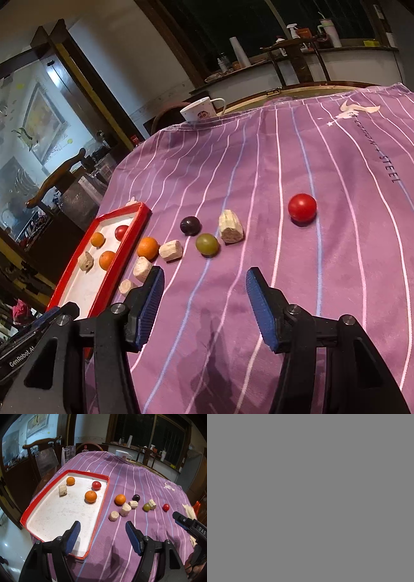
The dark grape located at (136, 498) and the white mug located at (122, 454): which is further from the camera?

white mug

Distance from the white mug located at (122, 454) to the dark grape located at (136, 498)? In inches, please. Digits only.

16.3

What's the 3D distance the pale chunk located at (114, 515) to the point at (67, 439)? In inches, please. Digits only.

70.0

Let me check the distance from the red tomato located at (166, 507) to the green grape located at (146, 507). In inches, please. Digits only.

4.5

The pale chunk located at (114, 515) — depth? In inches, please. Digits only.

7.9

